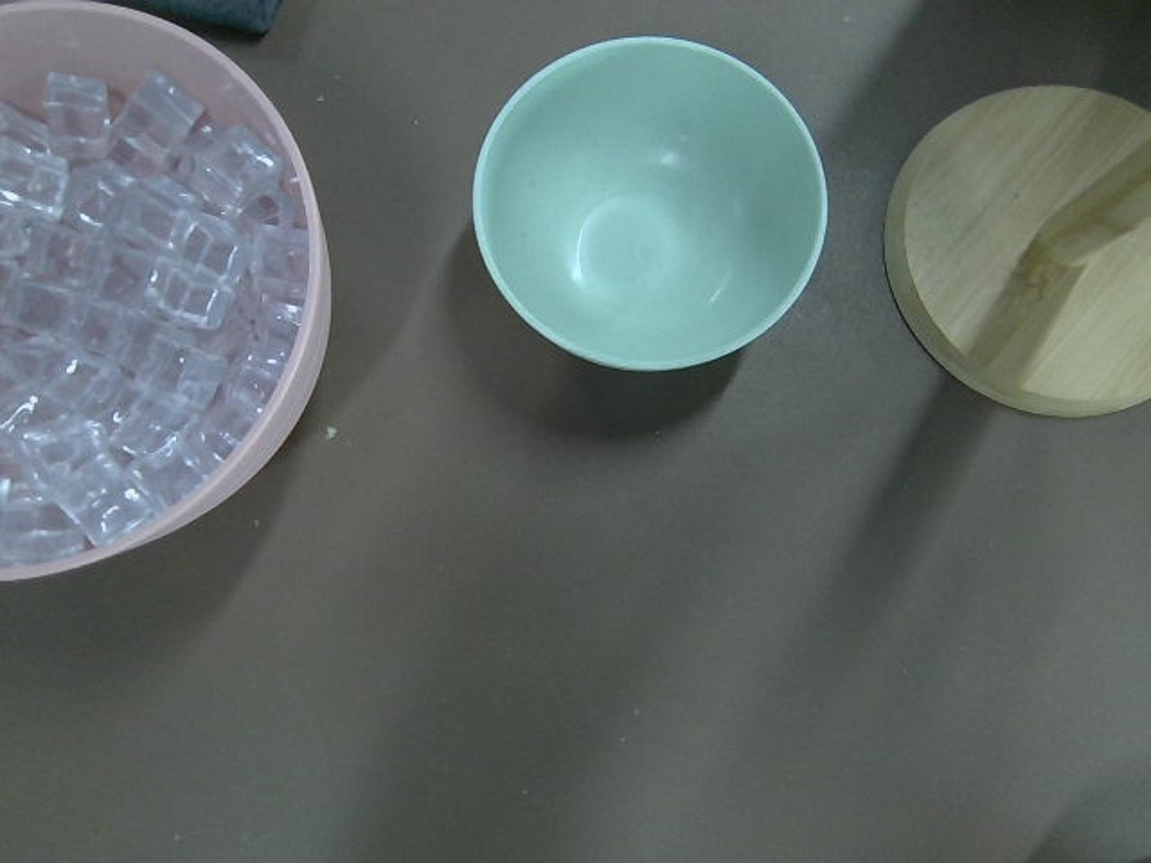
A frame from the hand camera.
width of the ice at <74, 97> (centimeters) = 2.2
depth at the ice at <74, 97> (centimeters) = 31.6
